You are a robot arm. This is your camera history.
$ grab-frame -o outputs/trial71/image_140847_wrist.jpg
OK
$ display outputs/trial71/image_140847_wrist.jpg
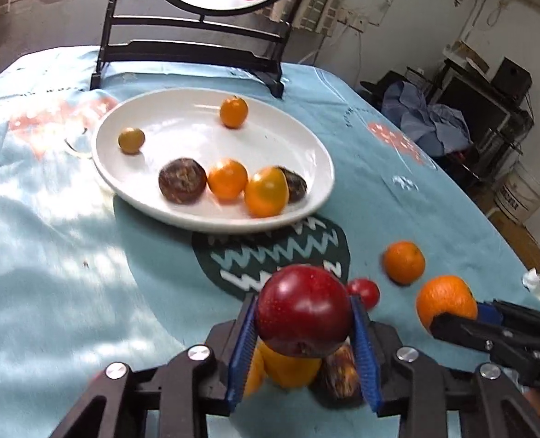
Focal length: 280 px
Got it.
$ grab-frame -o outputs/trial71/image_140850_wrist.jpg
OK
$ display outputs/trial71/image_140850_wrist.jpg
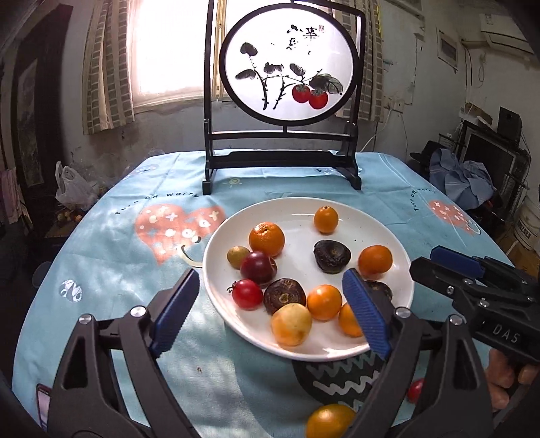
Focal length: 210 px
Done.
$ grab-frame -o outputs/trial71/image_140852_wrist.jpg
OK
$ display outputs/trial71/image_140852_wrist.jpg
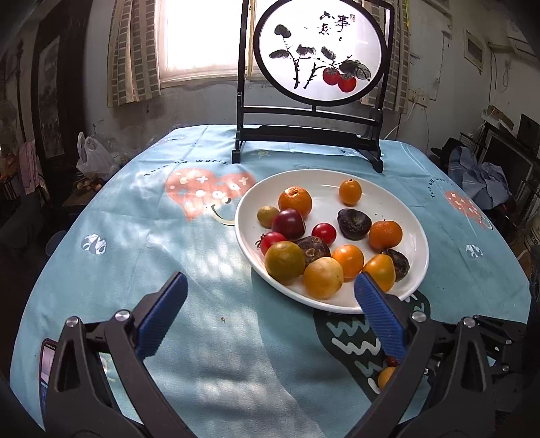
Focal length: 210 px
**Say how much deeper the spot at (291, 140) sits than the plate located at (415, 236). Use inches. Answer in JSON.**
{"answer_in": 9.4}

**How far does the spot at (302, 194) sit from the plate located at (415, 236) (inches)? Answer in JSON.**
{"answer_in": 6.8}

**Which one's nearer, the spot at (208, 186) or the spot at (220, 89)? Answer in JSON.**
{"answer": "spot at (208, 186)"}

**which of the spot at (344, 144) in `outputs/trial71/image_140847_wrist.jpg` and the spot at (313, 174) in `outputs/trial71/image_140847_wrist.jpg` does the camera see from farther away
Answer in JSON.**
{"answer": "spot at (344, 144) in `outputs/trial71/image_140847_wrist.jpg`"}

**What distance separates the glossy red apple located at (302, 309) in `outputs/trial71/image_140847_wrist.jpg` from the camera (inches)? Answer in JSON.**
{"answer_in": 3.8}

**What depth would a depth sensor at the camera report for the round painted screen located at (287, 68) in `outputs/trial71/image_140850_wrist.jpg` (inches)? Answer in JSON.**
{"answer_in": 14.1}

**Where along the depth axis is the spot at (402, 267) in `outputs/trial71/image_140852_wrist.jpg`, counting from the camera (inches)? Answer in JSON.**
{"answer_in": 7.5}

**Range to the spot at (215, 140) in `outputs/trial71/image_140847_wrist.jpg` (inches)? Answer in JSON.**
{"answer_in": 12.7}

